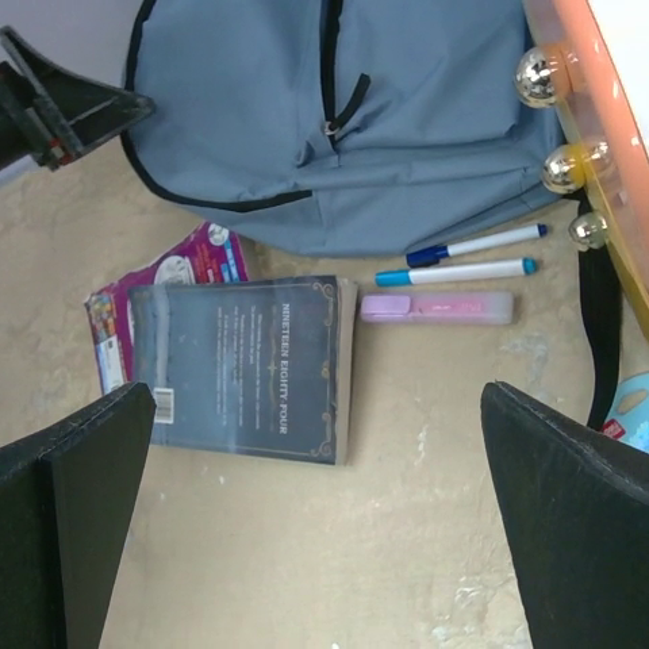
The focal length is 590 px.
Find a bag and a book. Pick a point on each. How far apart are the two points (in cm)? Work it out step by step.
Bag: at (341, 135), depth ~ 44.6 cm
Book: at (241, 345), depth ~ 48.5 cm
Gap in the image plane ~ 17.9 cm
Depth gap = 48.5 - 44.6 = 3.9 cm
Distance = sqrt(gap in the image plane**2 + depth gap**2) = sqrt(17.9**2 + 3.9**2) = 18.3 cm
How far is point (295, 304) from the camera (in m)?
0.463
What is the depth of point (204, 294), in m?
0.502
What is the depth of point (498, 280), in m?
0.427
